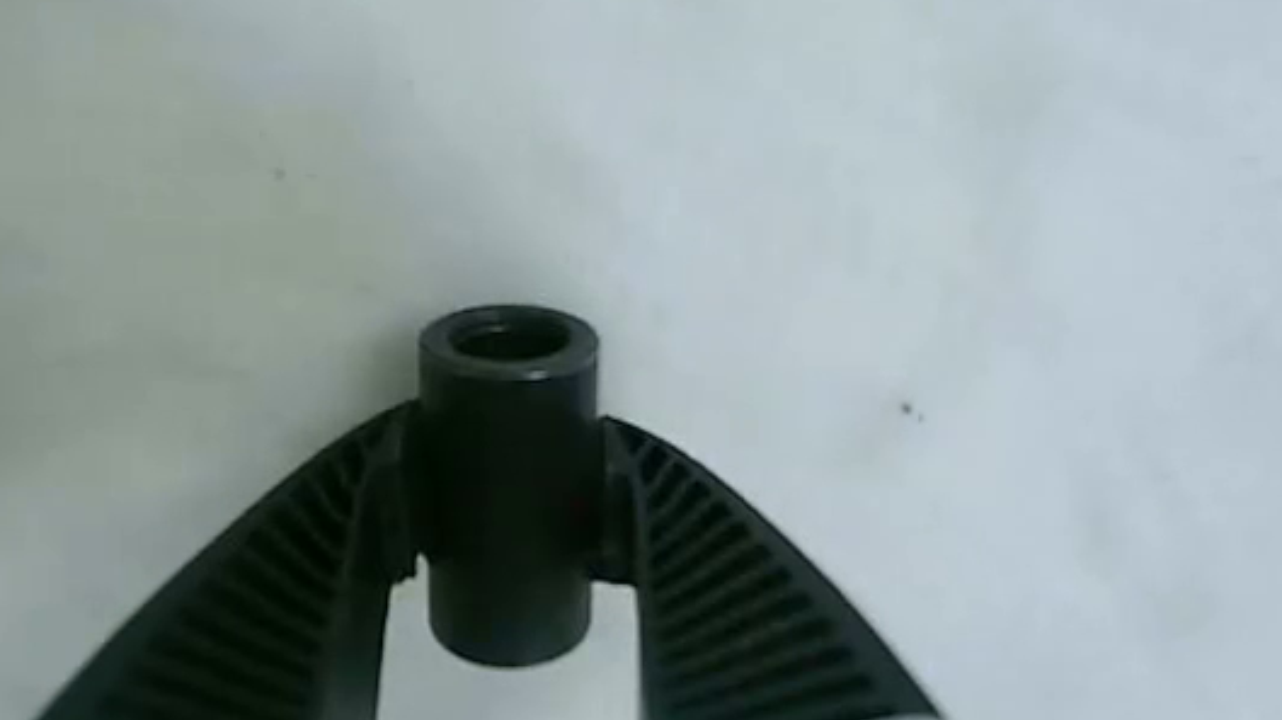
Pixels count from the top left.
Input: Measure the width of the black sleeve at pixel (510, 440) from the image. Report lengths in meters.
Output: Approximately 0.025 m
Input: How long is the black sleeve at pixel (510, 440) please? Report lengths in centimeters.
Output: Approximately 4.1 cm
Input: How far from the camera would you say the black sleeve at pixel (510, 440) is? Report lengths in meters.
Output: Approximately 0.115 m
